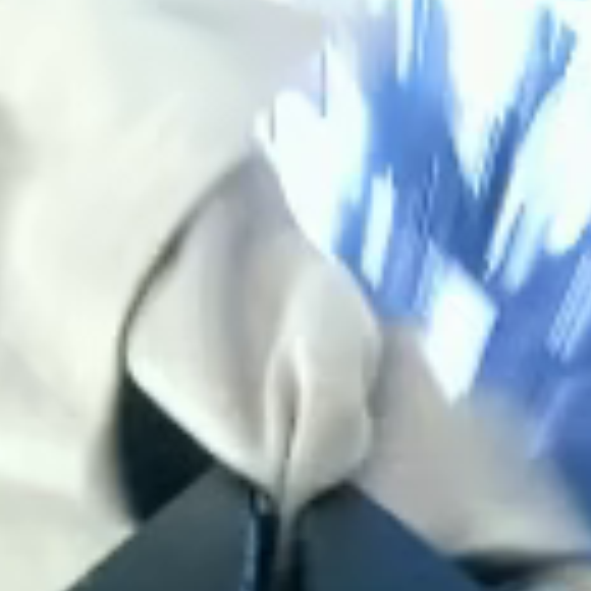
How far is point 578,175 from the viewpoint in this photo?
290mm

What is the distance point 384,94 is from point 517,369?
3.17 inches

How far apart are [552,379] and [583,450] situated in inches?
0.82

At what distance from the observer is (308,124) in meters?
0.319

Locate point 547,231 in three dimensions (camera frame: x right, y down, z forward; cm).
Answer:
(6.3, -1.6, 29.8)

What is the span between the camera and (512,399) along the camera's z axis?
315 millimetres

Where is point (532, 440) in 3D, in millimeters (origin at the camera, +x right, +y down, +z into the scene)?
(63, 39, 316)

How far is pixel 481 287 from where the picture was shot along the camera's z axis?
1.017 ft

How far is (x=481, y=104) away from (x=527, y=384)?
75mm

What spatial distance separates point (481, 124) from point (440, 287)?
0.148 feet

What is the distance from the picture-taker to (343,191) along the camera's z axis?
320mm

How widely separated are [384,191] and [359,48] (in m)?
0.038

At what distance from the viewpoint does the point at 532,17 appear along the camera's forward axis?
28.2 cm

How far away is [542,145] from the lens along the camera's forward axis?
0.292 metres

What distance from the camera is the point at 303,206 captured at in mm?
327

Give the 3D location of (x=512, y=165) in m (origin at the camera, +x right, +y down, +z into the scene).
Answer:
(0.054, -0.033, 0.297)

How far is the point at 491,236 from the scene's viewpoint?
305mm
